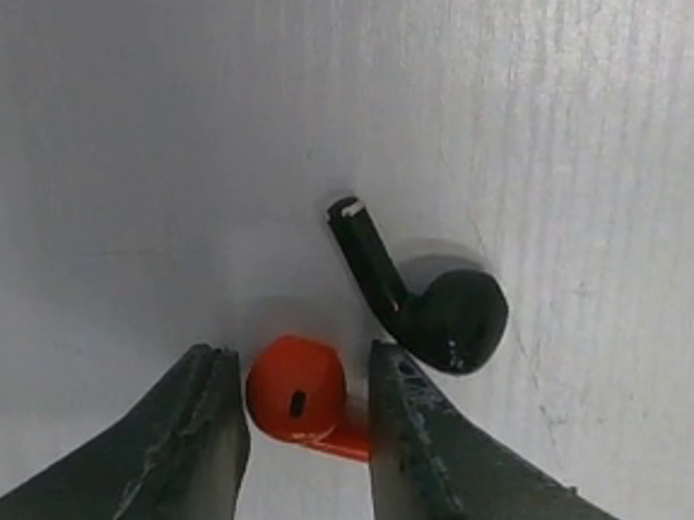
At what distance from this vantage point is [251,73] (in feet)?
0.438

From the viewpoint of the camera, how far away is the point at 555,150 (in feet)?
0.462

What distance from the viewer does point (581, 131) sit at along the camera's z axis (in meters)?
0.140

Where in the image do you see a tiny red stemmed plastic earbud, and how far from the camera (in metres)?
(292, 383), 0.144 metres

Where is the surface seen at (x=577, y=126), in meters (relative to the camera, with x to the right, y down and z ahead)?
(0.033, -0.020, 0.140)

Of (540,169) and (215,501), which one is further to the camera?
(540,169)

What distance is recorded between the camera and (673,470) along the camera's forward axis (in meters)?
0.164

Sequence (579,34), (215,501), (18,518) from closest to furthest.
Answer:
(18,518)
(215,501)
(579,34)

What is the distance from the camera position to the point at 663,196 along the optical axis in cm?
14.5

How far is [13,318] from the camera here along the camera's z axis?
0.478 feet

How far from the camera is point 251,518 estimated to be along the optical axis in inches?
6.41

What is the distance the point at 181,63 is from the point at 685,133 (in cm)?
7.4

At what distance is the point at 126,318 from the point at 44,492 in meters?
0.064

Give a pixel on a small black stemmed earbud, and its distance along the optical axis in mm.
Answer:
(432, 306), 142 mm

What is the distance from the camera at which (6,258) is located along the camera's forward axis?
14.2 cm

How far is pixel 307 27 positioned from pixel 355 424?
0.204 ft

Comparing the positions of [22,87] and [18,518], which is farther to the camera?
[22,87]

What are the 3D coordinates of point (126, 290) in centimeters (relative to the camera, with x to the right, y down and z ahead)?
(-3.4, 0.5, 14.5)

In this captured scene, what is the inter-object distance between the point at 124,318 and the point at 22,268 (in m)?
0.017
